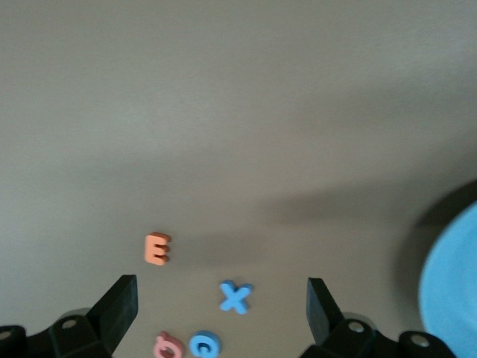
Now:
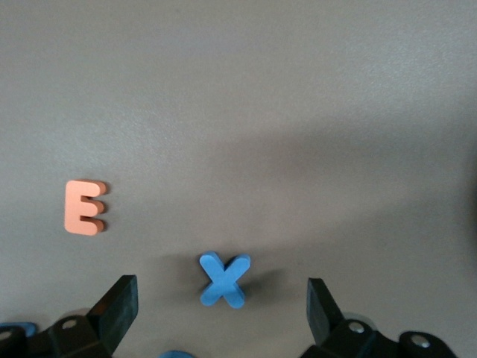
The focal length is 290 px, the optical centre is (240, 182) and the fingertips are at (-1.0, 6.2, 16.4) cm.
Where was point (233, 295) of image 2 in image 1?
[239, 306]
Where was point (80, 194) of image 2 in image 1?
[154, 243]
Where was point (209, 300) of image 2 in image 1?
[225, 307]
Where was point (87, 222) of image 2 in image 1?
[157, 258]
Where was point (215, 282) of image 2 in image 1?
[229, 298]
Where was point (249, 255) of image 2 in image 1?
[251, 285]
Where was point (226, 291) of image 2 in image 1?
[235, 304]
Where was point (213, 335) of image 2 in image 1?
[227, 326]
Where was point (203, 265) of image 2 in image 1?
[221, 289]
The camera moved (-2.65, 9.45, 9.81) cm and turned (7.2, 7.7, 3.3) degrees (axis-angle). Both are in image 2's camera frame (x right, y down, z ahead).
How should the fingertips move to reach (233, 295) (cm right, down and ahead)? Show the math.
Match in image 1: (239, 306)
Lens distortion: small
With the camera's turn undone = (239, 306) rotated by (-7.2, -7.7, -3.3) degrees = (207, 354)
Parallax in y = 354 - 295 = 59 px
Pixels from centre = 354 - 182 = 172 px
Depth = (focal length * move down - pixels from centre * move ahead) / parallax = (290 * 9.45 - 172 * 9.81) / 59 = (2740.5 - 1687.32) / 59 = 1053.18 / 59 = 17.9 cm
Right of the camera = (x - centre x) * depth / focal length = (233 - 240) * 17.9 / 290 = -0.4 cm
Down from the camera = (y - centre y) * depth / focal length = (295 - 182) * 17.9 / 290 = 7.0 cm
From the fingertips = (right, down, depth) - fingertips = (-0.4, 7.0, 17.9) - (-1.0, 6.2, 16.4) = (0.6, 0.8, 1.5) cm
Between the fingers? maybe
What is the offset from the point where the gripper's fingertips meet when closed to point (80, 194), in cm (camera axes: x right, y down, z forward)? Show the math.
Match in image 1: (154, 243)
Lens distortion: small
With the camera's turn undone = (154, 243) rotated by (-7.2, -7.7, -3.3) degrees = (110, 293)
Parallax in y = 293 - 194 = 99 px
Pixels from centre = 293 - 182 = 111 px
Depth = (focal length * move down - pixels from centre * move ahead) / parallax = (290 * 9.45 - 111 * 9.81) / 99 = (2740.5 - 1088.91) / 99 = 1651.59 / 99 = 16.7 cm
Right of the camera = (x - centre x) * depth / focal length = (80 - 240) * 16.7 / 290 = -9.2 cm
Down from the camera = (y - centre y) * depth / focal length = (194 - 182) * 16.7 / 290 = 0.7 cm
From the fingertips = (right, down, depth) - fingertips = (-9.2, 0.7, 16.7) - (-1.0, 6.2, 16.4) = (-8.2, -5.5, 0.3) cm
Between the fingers? no
